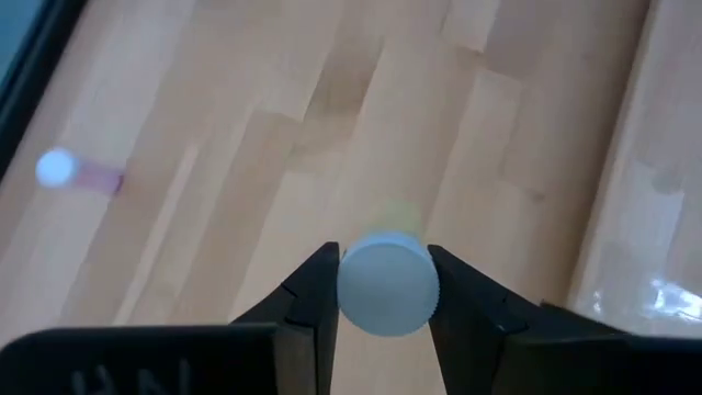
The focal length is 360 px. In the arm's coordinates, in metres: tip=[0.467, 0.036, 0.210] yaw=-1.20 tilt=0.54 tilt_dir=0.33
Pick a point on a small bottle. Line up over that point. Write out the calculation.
Small bottle: pixel (64, 170)
Where the gripper would land: (386, 263)
Gap right in the image ≈ -0.225 m
Gap up in the image ≈ 0.070 m
Image right, in the arm's axes = (cos(yaw), sin(yaw)) = (cos(-1.20), sin(-1.20)) = (0.362, -0.932)
Image up, in the arm's axes = (-sin(yaw), cos(yaw)) = (0.932, 0.362)
Move = gap right · image right + gap up · image up = -0.225 · (0.362, -0.932) + 0.070 · (0.932, 0.362) = (-0.016, 0.235) m
Goal = tip + move = (0.467, 0.036) + (-0.016, 0.235) = (0.451, 0.271) m
Length of the move = √((-0.016)² + 0.235²) = 0.236 m
Lined up to begin with (within 0.02 m)? 0.236 ≥ 0.02, so no
